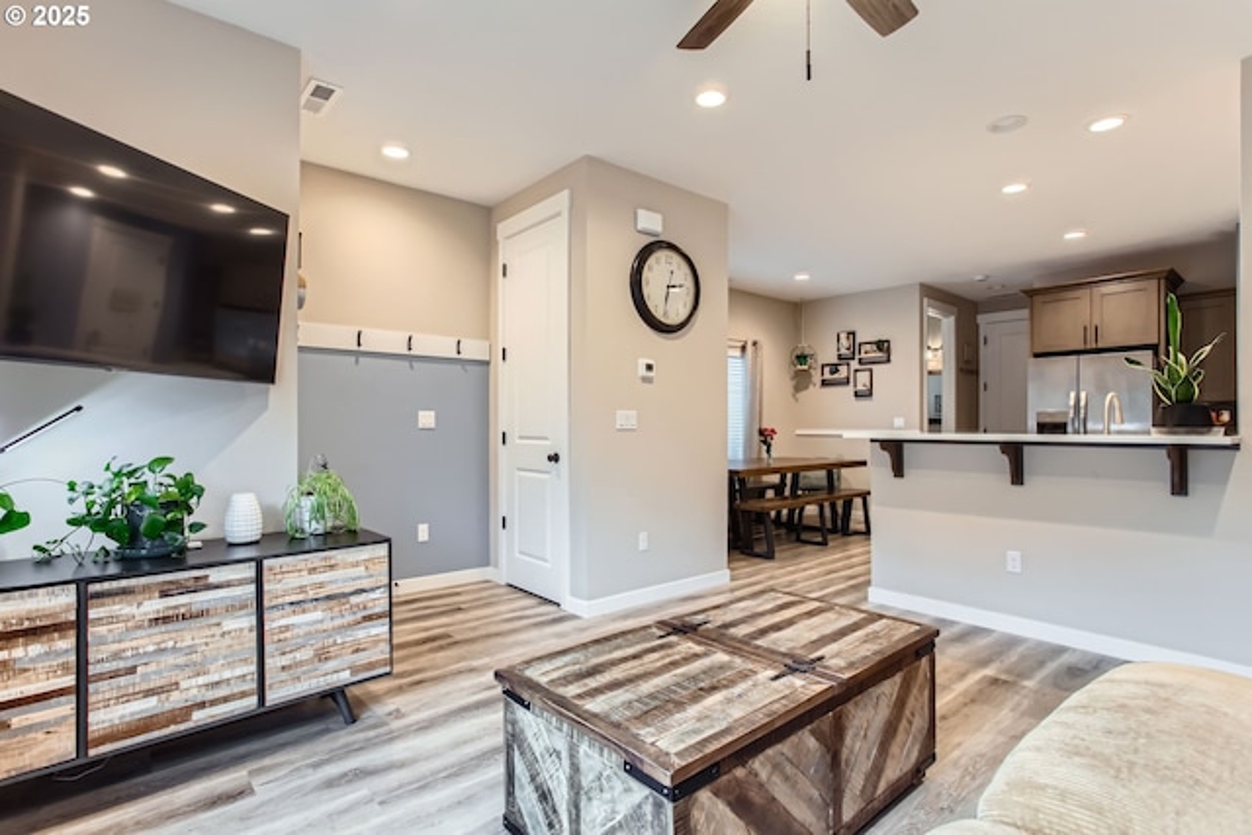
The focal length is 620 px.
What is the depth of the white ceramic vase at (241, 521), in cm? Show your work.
Endpoints: (242, 492), (242, 545)
Physical size ≈ 18.8 cm
Size in the image = 545 - 492 = 53 px
Depth = focal length × physical size / size in the image = 620 × 18.8 / 53 = 219.9 cm
